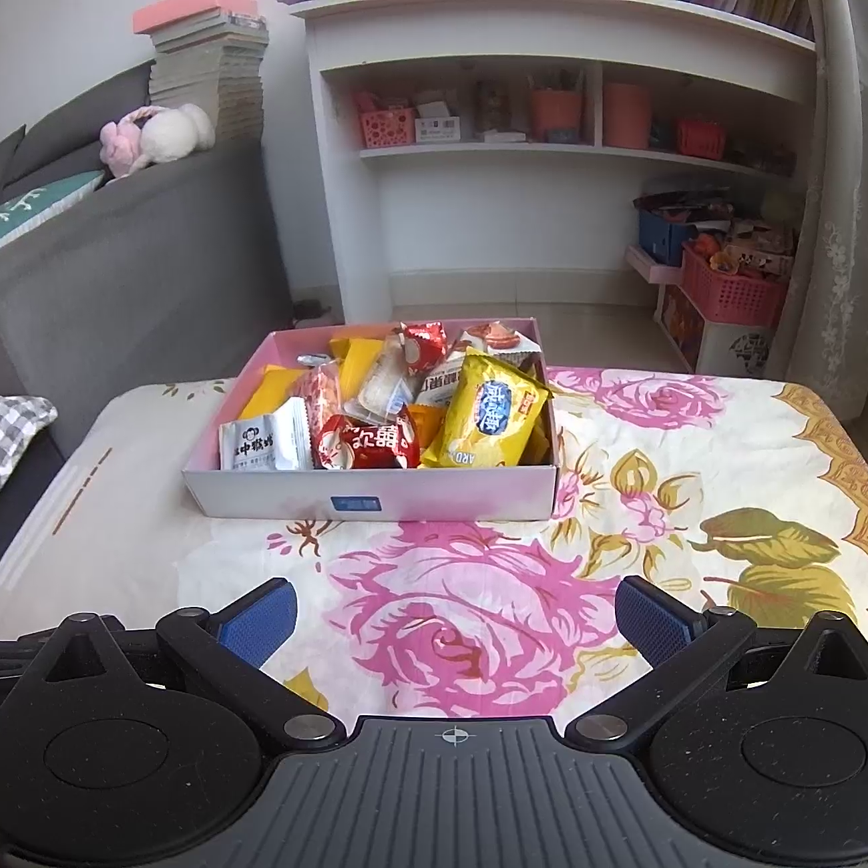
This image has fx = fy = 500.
Which side edge, left or right, could the white monkey-print packet at 266,443 reach with the shorter sideways trip?
Left
So that the arms' paths don't cross, which object should the right-hand arm in the image handle, the yellow packet at 497,410 or the red packet at 366,443?
The yellow packet
If you stuck a marker halfway between the white monkey-print packet at 266,443 and the yellow packet at 497,410, which side of the marker would the white monkey-print packet at 266,443 be on, right or left?
Left
